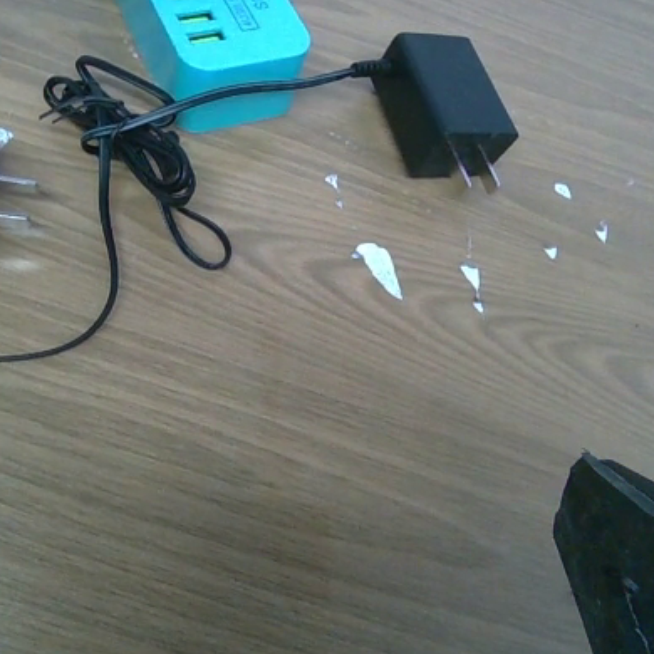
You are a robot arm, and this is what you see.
<question>Knock the teal power strip into the black plug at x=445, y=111: which way does the black plug go on camera, right or left? Format: JSON</question>
<answer>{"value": "right"}</answer>
<question>If a marble started at the teal power strip and rolled straight toward the left edge of the photo, would it cross the photo's centre line? Format: JSON</question>
<answer>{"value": "no"}</answer>
